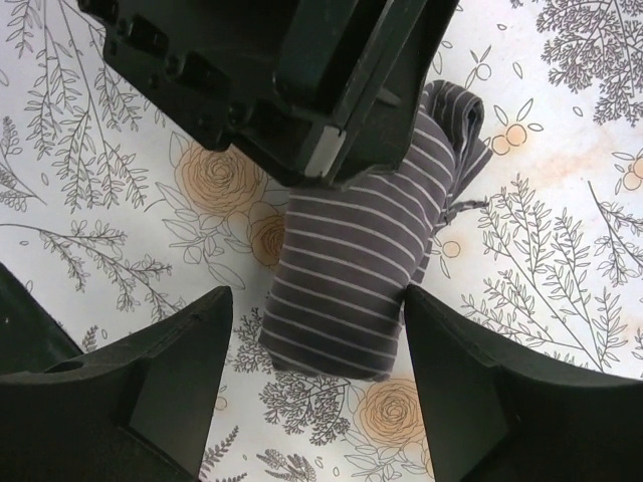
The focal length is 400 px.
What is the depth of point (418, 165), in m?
0.146
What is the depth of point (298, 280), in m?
0.142
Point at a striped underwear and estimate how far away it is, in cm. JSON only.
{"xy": [358, 243], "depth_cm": 13.9}
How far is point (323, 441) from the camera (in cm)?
20.6
